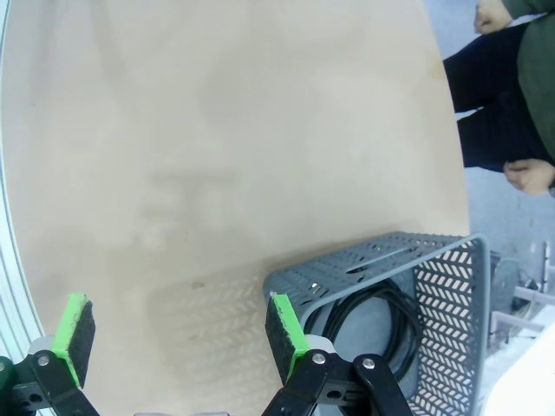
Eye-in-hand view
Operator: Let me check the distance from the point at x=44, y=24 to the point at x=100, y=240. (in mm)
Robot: Around 261 millimetres.
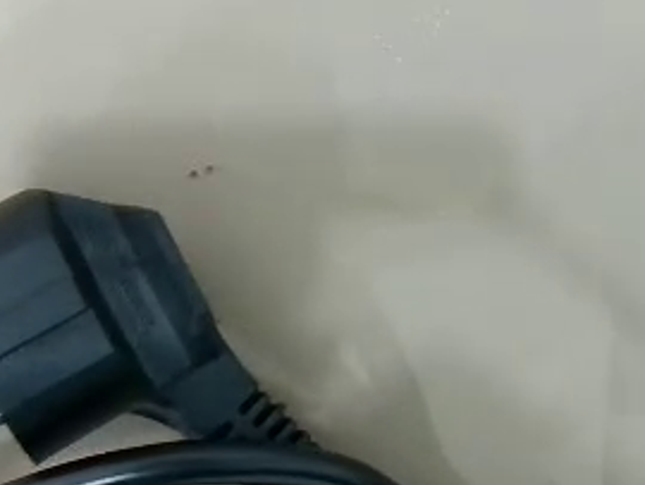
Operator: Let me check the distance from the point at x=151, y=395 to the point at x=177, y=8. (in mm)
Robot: Around 61 millimetres.
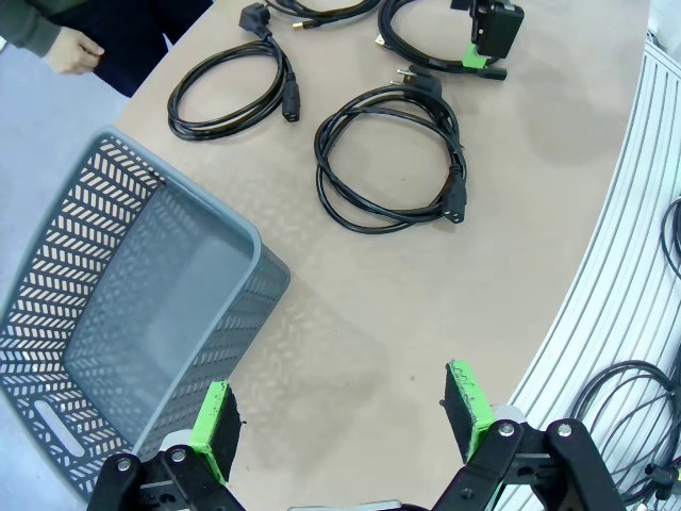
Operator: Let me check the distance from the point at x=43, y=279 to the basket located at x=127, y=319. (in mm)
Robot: Around 112 millimetres.
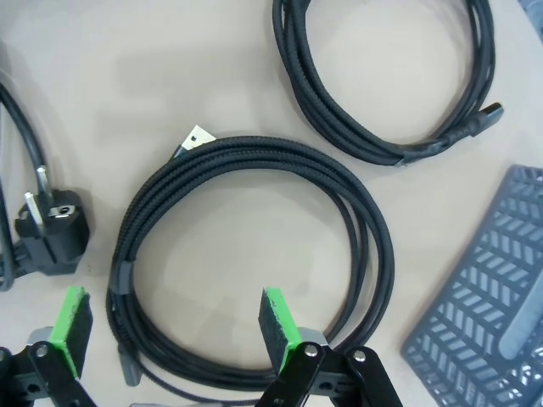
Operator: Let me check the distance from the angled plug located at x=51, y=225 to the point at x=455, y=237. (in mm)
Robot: Around 254 millimetres.
